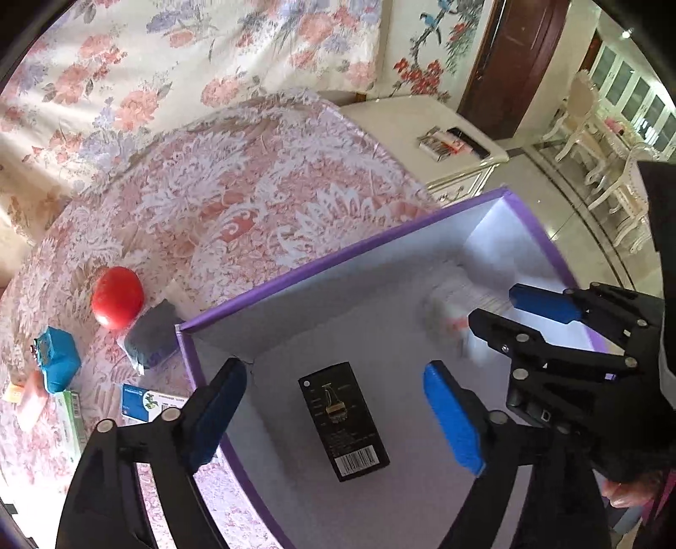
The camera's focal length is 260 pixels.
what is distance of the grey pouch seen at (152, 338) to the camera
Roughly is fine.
20 centimeters

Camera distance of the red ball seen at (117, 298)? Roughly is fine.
19 centimeters

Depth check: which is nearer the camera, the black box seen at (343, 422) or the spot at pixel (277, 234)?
the black box seen at (343, 422)

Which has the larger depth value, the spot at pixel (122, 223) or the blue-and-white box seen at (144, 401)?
the spot at pixel (122, 223)

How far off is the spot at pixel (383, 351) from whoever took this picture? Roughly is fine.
22 centimeters

